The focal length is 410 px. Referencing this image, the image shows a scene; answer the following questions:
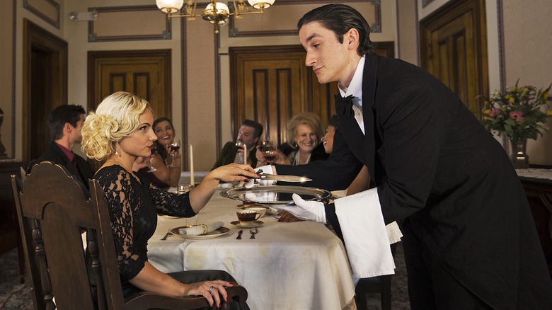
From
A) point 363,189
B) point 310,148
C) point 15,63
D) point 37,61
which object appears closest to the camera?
point 363,189

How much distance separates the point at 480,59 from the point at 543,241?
2.07 metres

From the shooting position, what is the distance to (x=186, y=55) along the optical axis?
19.5 ft

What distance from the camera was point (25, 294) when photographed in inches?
116

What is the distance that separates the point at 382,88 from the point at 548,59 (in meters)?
2.75

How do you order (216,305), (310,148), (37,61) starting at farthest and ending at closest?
(37,61)
(310,148)
(216,305)

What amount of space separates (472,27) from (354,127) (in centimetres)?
352

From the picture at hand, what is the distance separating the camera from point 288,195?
146 centimetres

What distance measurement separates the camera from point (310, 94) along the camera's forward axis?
594 centimetres

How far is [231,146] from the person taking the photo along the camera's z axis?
15.2 feet

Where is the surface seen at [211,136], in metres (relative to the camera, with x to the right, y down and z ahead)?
(-0.93, -0.26, 5.95)

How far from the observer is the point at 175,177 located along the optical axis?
3.59 metres

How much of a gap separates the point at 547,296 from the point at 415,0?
4.85 metres

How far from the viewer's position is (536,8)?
3252 millimetres

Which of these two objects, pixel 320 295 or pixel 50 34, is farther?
pixel 50 34

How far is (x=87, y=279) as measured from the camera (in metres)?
1.11

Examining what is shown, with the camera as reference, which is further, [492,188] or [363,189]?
[363,189]

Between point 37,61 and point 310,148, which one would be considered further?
point 37,61

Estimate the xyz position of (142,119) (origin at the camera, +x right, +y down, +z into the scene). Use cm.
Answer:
(-51, -13, 158)

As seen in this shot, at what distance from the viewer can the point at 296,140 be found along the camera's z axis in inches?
141

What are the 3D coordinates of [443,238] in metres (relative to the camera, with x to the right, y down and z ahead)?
(0.48, 0.24, 1.17)

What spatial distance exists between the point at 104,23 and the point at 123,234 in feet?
18.3

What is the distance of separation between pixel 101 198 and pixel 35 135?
557cm
